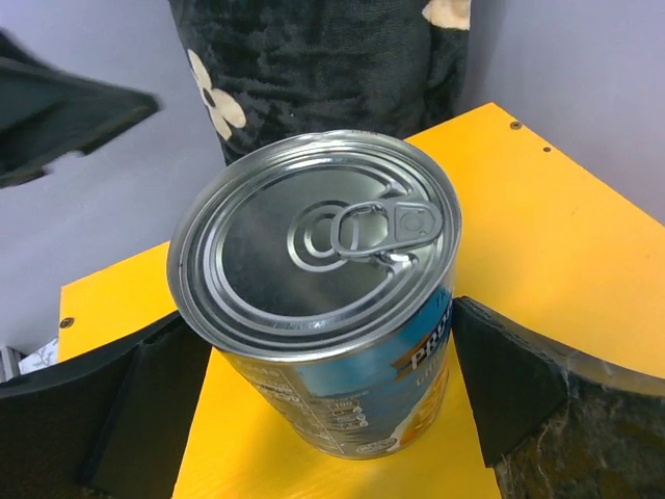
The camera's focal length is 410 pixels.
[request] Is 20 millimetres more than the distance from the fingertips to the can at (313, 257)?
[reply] no
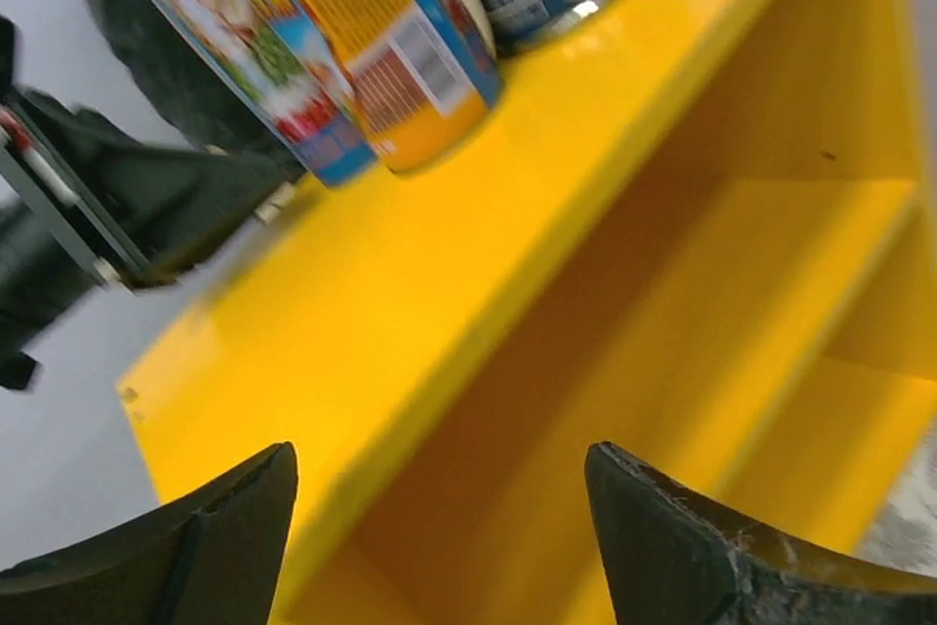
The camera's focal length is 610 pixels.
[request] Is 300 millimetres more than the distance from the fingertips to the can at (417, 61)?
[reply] yes
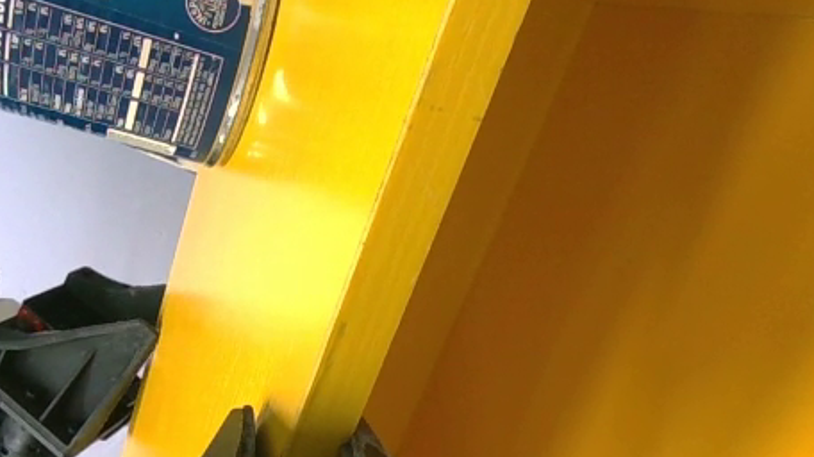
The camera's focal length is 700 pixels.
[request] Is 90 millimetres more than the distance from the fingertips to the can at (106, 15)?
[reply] no
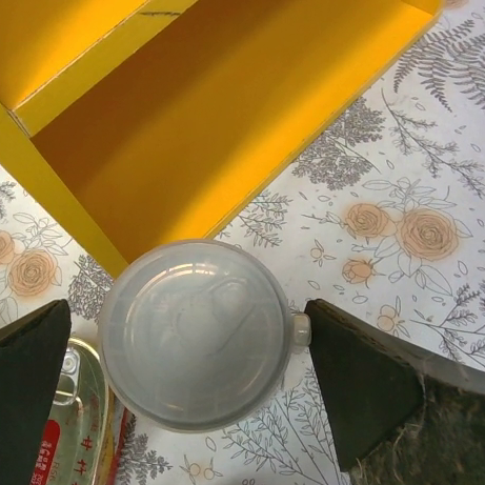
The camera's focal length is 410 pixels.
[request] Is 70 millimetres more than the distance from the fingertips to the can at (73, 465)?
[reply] no
